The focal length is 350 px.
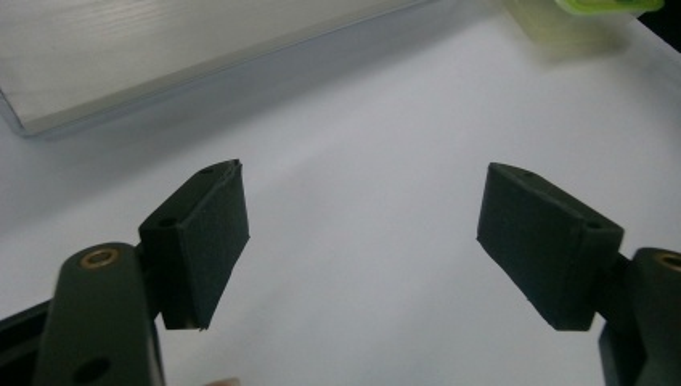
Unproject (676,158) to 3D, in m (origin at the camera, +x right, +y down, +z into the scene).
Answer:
(0.322, -0.033, 0.332)

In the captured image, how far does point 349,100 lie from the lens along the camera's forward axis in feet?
0.817

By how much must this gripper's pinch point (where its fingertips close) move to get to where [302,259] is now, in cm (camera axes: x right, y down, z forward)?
(-2.5, 4.1, 8.2)

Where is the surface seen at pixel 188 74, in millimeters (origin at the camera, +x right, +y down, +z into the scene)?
(-91, -71, 209)

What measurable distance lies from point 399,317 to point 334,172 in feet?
0.305

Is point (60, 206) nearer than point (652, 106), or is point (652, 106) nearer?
point (60, 206)

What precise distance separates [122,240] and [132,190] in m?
0.027

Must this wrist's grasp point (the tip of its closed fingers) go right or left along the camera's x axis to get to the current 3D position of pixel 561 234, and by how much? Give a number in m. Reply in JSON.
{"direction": "right", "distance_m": 0.045}

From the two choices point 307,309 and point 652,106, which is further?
point 652,106

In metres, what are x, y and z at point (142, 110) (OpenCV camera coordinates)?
(-0.115, -0.048, 0.202)

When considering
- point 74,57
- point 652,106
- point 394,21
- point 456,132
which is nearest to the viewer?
point 74,57

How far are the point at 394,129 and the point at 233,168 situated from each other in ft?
0.555

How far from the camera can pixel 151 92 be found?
20.1cm

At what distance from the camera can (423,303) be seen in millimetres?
198

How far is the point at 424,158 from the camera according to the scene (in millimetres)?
245

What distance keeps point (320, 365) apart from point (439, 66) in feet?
0.803

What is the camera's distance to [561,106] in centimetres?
31.7

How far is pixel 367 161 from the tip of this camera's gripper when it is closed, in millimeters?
124

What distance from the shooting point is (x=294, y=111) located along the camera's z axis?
9.12 inches

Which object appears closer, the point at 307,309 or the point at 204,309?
the point at 204,309

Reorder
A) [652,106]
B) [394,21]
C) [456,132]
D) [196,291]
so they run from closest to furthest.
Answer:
[196,291] → [456,132] → [394,21] → [652,106]

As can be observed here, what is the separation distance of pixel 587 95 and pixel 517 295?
236 mm

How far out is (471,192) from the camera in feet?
0.798

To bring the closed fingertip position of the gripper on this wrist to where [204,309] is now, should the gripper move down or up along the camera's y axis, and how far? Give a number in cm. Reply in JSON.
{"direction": "down", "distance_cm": 3.1}

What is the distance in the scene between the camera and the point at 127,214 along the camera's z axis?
0.175 meters

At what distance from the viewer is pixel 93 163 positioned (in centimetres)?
18.1

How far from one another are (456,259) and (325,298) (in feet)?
0.288
